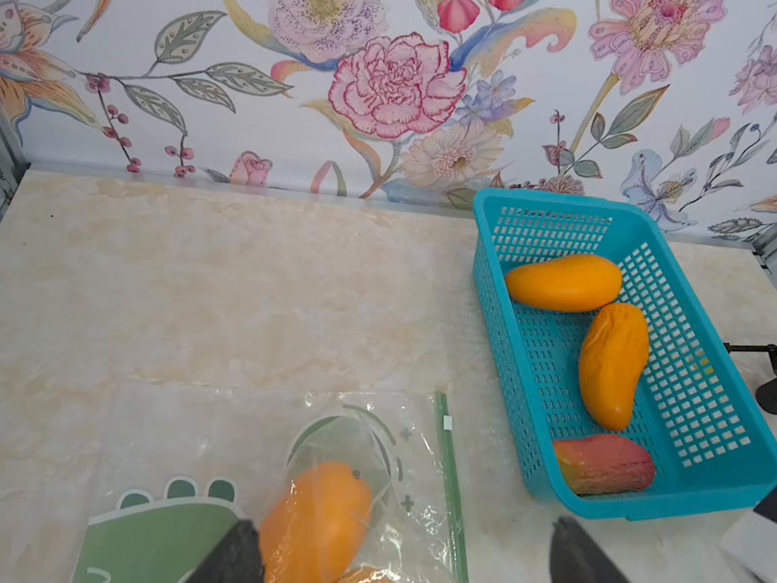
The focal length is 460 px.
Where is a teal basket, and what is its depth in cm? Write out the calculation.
Position in the image: (704, 435)
Opposite edges: (588, 198), (666, 516)
Span in the image = sqrt((666 - 588)**2 + (516 - 198)**2) = 327 px
Physical span ~ 35.1 cm
Depth = focal length * physical span / span in the image = 460 * 35.1 / 327 = 49.4 cm
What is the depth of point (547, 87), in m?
0.567
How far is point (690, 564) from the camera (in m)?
0.472
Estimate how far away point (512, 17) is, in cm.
49.7
